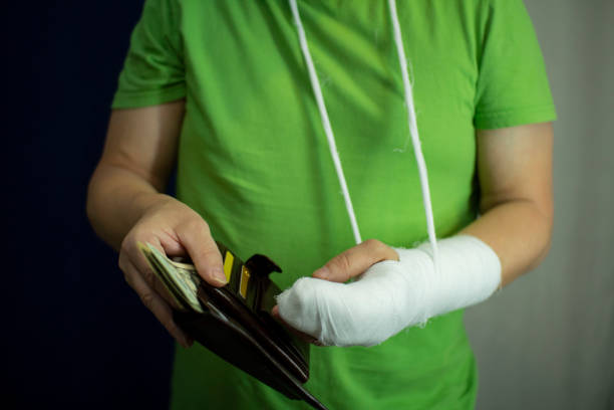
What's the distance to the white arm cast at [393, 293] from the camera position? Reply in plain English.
It's about 623 mm away.
